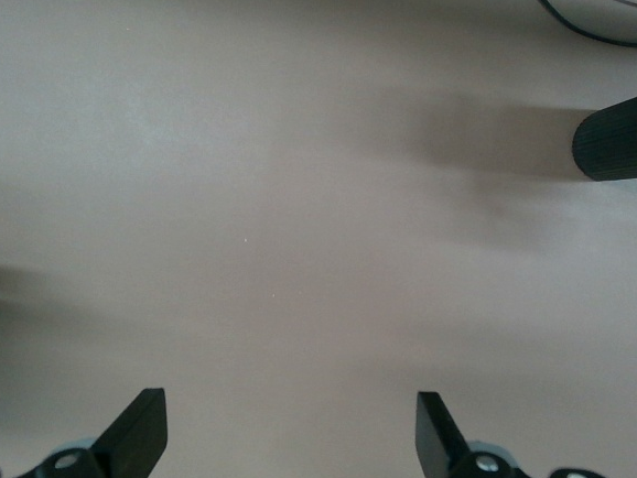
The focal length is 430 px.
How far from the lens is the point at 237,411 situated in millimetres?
605

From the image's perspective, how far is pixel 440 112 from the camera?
0.57m

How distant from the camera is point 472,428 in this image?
60.4 cm

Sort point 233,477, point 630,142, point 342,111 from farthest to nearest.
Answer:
point 233,477 → point 342,111 → point 630,142

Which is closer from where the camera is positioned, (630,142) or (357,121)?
(630,142)

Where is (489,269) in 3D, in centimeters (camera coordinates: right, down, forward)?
(23.8, 4.2, 58.8)

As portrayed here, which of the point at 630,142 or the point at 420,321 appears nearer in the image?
the point at 630,142

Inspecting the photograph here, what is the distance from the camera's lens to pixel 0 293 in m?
0.60

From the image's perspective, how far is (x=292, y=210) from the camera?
585 millimetres

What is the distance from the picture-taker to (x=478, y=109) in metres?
0.57

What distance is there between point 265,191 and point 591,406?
1.835 feet

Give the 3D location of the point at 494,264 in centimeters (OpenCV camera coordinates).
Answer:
(24.4, 3.6, 58.8)

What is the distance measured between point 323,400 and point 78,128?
505 mm

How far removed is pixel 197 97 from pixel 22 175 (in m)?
0.26

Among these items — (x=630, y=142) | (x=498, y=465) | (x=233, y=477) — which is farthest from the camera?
(x=233, y=477)

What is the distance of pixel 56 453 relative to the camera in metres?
0.14

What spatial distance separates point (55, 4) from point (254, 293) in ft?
1.52

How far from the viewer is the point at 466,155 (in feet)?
1.90

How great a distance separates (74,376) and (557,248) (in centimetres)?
70.5

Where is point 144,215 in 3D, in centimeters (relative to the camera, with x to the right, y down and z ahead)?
(-23.8, -3.2, 58.7)

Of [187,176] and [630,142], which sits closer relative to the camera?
[630,142]

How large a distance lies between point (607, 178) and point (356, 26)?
38.5cm

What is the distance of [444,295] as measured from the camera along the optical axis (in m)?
0.59
